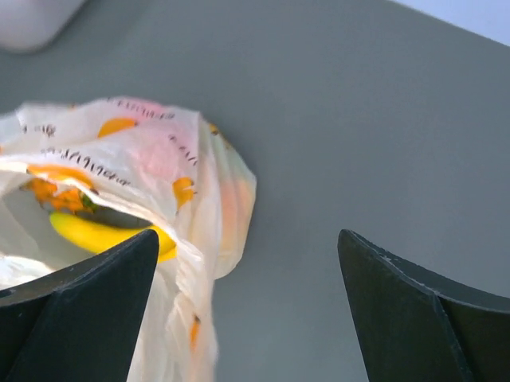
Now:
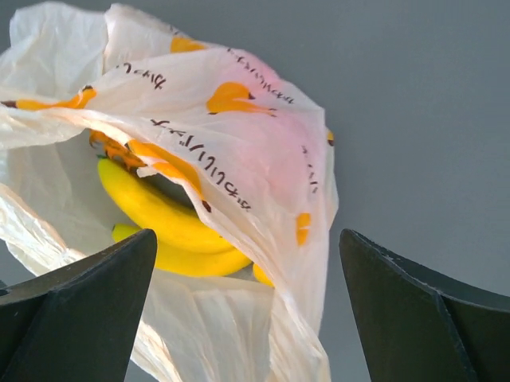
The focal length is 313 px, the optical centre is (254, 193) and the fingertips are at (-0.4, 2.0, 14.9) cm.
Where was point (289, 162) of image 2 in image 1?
[157, 148]
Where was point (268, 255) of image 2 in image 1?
[151, 210]
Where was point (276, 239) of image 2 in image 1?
[156, 199]
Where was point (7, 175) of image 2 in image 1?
out of view
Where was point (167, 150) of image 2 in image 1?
[55, 164]
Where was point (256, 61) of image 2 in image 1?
[137, 101]
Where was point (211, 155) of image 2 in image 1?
[86, 157]
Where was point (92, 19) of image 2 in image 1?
[9, 120]
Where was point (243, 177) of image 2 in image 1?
[119, 165]
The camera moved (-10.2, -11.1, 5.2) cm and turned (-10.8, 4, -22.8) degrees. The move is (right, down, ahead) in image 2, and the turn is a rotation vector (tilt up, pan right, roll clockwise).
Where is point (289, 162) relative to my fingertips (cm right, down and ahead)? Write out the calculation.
Same point in image 1: (157, 148)
Lens distortion: small
Without the rotation = (157, 148) rotated by (10.8, -4, 22.8) degrees = (166, 43)
Parallax in x = 166 - 289 = -123 px
Pixels from centre = 166 - 254 = -88 px
Depth = (focal length × move right - pixels from centre × move ahead) / parallax = (313 × (-10.2) - (-88) × 5.2) / (-123) = (-3192.6 - (-457.6)) / (-123) = -2735 / (-123) = 22.2 cm
Right of the camera = (x - centre x) × depth / focal length = (289 - 254) × 22.2 / 313 = 2.5 cm
Down from the camera = (y - centre y) × depth / focal length = (162 - 193) × 22.2 / 313 = -2.2 cm
From the fingertips = (right, down, depth) - fingertips = (2.5, -2.2, 22.2) - (-0.4, 2.0, 14.9) = (2.9, -4.2, 7.3) cm
If I closed now, would that point be between the fingertips? no
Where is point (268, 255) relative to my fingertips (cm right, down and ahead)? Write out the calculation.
Same point in image 1: (151, 210)
Lens distortion: small
Without the rotation = (151, 210) rotated by (10.8, -4, 22.8) degrees = (138, 104)
Parallax in y = 104 - 255 = -151 px
Pixels from centre = 104 - 193 = -89 px
Depth = (focal length × move down - pixels from centre × move ahead) / parallax = (313 × (-11.1) - (-89) × 5.2) / (-151) = (-3474.3 - (-462.8)) / (-151) = -3011.5 / (-151) = 19.9 cm
Right of the camera = (x - centre x) × depth / focal length = (268 - 254) × 19.9 / 313 = 0.9 cm
Down from the camera = (y - centre y) × depth / focal length = (255 - 193) × 19.9 / 313 = 3.9 cm
From the fingertips = (right, down, depth) - fingertips = (0.9, 3.9, 19.9) - (-0.4, 2.0, 14.9) = (1.3, 1.9, 5.0) cm
If I closed now, would that point be between the fingertips? no
